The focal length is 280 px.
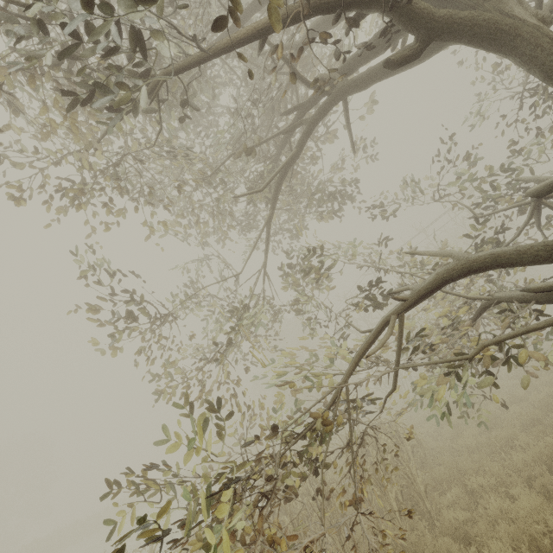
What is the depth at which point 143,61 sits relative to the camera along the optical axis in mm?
2459

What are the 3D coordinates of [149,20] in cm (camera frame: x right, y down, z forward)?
(-106, -212, 229)

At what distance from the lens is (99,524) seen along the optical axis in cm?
2852

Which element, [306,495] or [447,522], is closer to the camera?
[447,522]

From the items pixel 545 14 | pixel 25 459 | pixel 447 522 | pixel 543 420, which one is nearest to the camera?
pixel 545 14

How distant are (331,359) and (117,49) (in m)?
4.14

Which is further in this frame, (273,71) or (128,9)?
(273,71)

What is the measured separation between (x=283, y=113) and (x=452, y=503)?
9111mm

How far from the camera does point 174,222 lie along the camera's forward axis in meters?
5.68

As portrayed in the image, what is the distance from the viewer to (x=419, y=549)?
16.8 ft

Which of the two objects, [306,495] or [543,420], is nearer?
[306,495]

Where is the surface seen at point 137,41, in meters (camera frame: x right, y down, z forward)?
(-1.16, -1.97, 2.31)

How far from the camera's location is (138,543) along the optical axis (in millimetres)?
18875

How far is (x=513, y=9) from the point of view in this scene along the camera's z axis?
284cm

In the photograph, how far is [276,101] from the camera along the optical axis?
6.77 m

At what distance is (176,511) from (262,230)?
28263mm

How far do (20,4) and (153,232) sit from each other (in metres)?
2.56

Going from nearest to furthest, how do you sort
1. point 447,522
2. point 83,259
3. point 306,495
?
1. point 83,259
2. point 447,522
3. point 306,495

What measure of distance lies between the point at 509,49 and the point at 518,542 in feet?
22.8

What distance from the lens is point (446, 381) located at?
3.87 meters

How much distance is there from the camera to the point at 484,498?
236 inches
